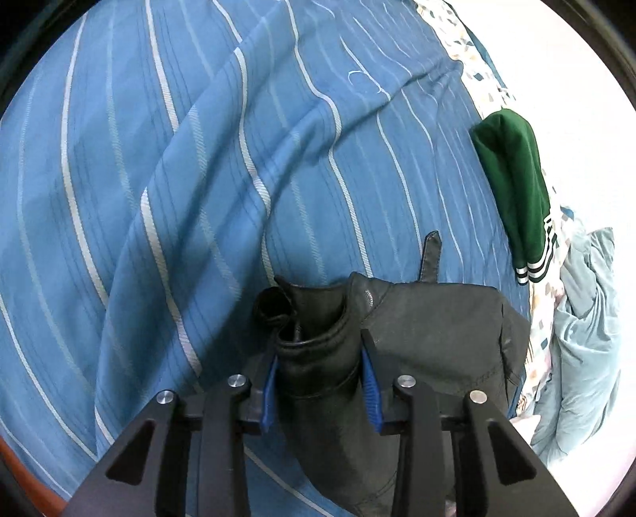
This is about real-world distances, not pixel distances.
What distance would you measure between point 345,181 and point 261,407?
0.146 meters

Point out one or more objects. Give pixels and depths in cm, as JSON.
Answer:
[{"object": "blue striped bedspread", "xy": [199, 179], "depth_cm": 10.7}]

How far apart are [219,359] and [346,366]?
0.065 meters

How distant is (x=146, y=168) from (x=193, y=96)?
0.178ft

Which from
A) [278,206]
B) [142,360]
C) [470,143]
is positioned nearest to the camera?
[142,360]

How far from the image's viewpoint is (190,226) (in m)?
0.108

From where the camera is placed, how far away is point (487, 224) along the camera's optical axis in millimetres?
305

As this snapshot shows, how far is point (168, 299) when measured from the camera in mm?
101

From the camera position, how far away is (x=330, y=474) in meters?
0.109

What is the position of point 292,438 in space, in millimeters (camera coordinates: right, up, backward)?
(-16, -95, -112)

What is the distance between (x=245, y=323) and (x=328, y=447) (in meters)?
0.084

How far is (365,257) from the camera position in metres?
0.170

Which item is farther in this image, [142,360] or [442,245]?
[442,245]

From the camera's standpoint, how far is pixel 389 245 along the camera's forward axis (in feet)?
0.599

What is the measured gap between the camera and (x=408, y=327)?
16.8cm

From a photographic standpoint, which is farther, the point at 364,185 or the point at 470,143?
the point at 470,143

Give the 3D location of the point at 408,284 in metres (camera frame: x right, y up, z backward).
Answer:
(0.069, -0.013, -0.184)

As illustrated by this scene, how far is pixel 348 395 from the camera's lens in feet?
0.345
